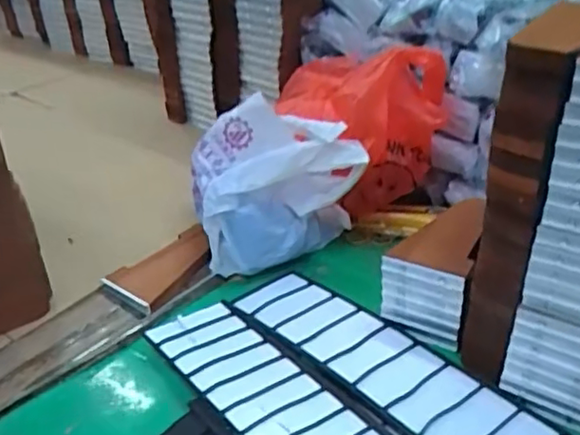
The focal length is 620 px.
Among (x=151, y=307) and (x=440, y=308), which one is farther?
(x=151, y=307)

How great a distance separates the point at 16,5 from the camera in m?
1.498

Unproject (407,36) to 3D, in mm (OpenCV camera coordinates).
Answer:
(149, -229, 807)

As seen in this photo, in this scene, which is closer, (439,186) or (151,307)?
(151,307)

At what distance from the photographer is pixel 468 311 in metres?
0.570

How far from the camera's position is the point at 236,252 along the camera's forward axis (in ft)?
2.290

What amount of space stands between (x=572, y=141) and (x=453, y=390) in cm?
23.4

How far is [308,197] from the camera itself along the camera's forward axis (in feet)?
2.306

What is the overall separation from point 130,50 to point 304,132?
776mm

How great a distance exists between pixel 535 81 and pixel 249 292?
38.3 centimetres

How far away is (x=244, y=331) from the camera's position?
607mm

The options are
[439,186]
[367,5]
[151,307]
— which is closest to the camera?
[151,307]

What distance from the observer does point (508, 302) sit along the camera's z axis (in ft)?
1.717

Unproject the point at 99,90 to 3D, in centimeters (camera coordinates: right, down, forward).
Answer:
(-38.0, -25.0, 124.7)

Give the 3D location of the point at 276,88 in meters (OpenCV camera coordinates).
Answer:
(-0.020, -0.191, 0.943)

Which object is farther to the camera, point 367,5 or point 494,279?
point 367,5

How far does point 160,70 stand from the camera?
1323 mm

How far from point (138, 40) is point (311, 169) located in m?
0.767

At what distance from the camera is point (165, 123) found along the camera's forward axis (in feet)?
3.639

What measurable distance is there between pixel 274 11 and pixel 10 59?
33.69 inches

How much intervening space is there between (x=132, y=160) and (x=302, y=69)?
279 millimetres

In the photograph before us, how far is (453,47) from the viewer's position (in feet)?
2.483

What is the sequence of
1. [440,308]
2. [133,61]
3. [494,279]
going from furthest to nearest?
[133,61], [440,308], [494,279]
